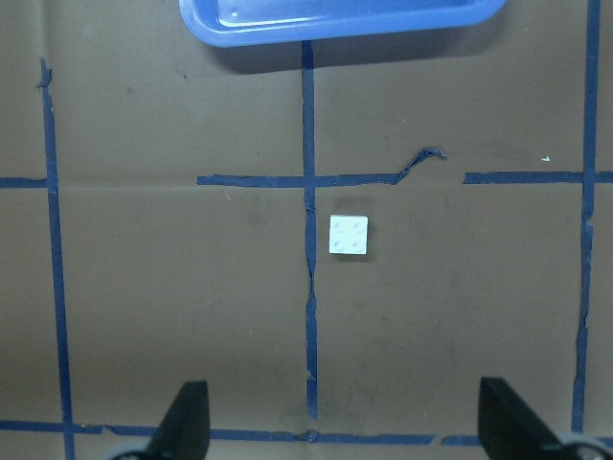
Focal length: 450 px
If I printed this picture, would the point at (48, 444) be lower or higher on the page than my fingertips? Lower
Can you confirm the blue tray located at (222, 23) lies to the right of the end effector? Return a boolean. False
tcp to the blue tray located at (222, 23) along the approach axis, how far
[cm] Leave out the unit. 24.9
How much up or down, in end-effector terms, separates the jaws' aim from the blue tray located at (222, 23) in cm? up by 21.0
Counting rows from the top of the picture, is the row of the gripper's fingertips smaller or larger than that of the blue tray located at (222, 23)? Larger
